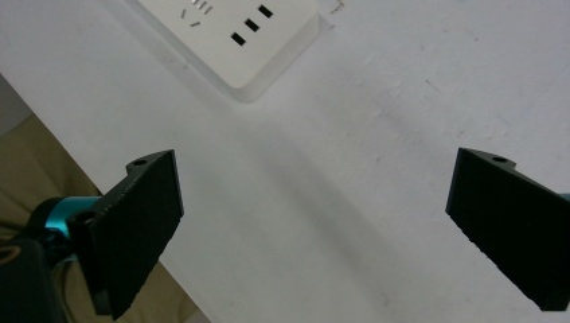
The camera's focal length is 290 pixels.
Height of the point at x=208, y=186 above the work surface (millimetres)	0
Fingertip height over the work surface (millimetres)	103
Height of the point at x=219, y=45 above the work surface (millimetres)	29
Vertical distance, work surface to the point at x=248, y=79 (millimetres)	29
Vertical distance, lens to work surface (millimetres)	216
